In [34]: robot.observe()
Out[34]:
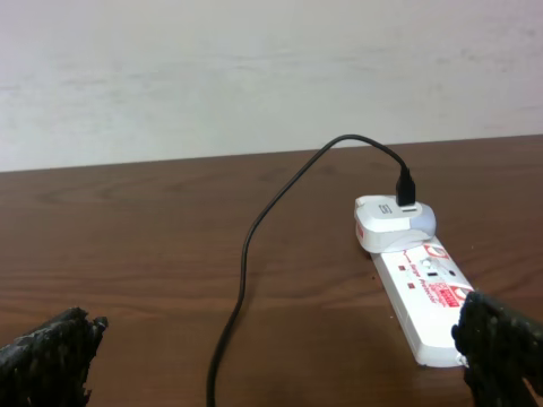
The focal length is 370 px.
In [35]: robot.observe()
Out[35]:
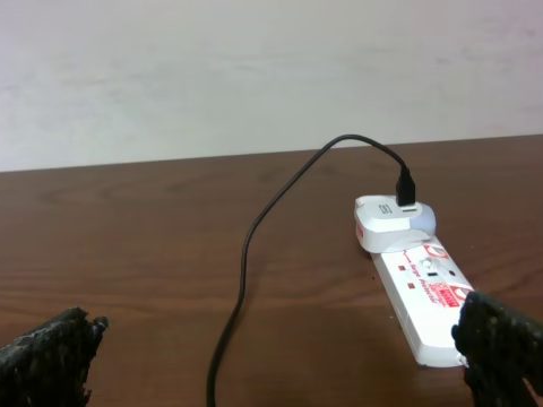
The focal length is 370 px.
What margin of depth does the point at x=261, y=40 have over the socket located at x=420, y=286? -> About 23.1 cm
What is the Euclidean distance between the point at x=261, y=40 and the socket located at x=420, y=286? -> About 41.1 cm
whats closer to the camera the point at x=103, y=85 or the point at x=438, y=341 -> The point at x=438, y=341
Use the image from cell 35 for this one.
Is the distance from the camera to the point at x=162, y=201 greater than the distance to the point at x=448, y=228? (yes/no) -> Yes
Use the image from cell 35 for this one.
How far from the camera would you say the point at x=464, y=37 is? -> About 54.4 cm
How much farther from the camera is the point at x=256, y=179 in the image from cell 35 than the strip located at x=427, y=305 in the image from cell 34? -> 26.1 cm
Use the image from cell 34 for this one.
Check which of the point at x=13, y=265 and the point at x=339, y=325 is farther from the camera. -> The point at x=13, y=265
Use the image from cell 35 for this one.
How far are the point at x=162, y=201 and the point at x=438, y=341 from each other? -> About 37.7 cm
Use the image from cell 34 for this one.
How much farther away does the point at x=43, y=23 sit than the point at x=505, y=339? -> About 44.2 cm
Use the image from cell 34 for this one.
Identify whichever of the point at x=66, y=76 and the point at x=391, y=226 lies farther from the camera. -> The point at x=66, y=76
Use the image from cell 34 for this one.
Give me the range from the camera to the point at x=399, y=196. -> About 34.7 cm
